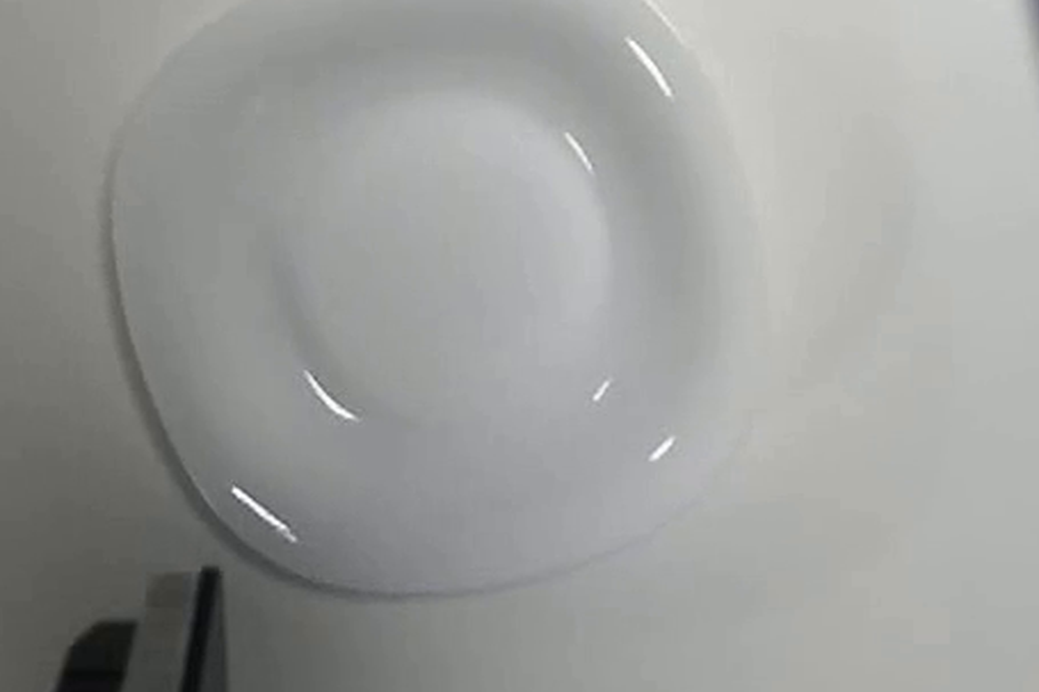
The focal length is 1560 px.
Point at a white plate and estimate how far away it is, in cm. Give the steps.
Position in the image: (439, 268)
Endpoints: (117, 324), (752, 218)
Apparent size = √((752 − 117)² + (324 − 218)²) = 644 px
Real size ≈ 22.5 cm
Depth = focal length × real size ÷ apparent size = 1560 × 22.5 ÷ 644 = 54.5 cm
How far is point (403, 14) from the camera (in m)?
0.522
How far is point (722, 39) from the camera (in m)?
0.518
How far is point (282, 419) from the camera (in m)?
0.571
